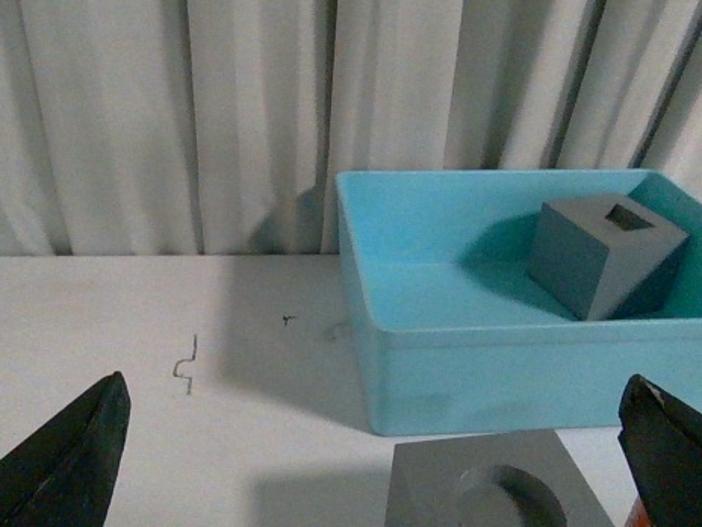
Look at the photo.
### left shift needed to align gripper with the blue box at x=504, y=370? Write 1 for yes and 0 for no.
0

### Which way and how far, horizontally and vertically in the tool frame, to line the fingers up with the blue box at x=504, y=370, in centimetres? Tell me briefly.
Go 11.9 cm right and 18.9 cm down.

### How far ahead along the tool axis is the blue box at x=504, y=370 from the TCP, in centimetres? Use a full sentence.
The blue box at x=504, y=370 lies ahead of the gripper tips, along the gripper axis, by 22.1 cm.

